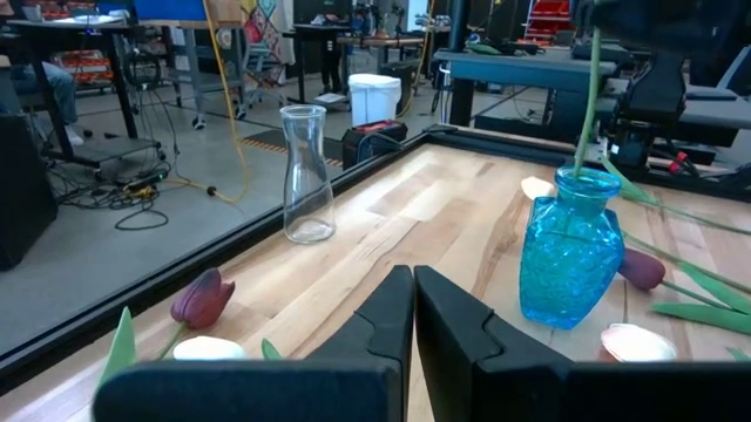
(1) Tell me the along-axis distance from the gripper's tips to the blue vase at (572, 256).
A. 61 millimetres
B. 100 millimetres
C. 162 millimetres
D. 262 millimetres
Solution: C
(2) Please state the horizontal and vertical adjustment that aligns the gripper's axis with the green leaf at (729, 320).
A. left 296 millimetres / up 144 millimetres
B. left 296 millimetres / down 144 millimetres
C. right 296 millimetres / down 144 millimetres
D. right 296 millimetres / up 144 millimetres
Solution: C
(3) Does the blue vase at (572, 256) appear on the left or right relative to the tool tip?
A. left
B. right
Solution: B
(4) Starting from the current fingertip position, how should the arm move in the gripper frame to reach the green stem at (181, 329)?
A. right 167 millimetres / down 133 millimetres / forward 152 millimetres
B. left 167 millimetres / up 133 millimetres / forward 152 millimetres
C. right 167 millimetres / up 133 millimetres / forward 152 millimetres
D. left 167 millimetres / down 133 millimetres / forward 152 millimetres
Solution: D
(5) How far in the gripper's pointing direction does the green leaf at (729, 320) lie beyond the fingertips?
A. 182 millimetres
B. 524 millimetres
C. 309 millimetres
Solution: A
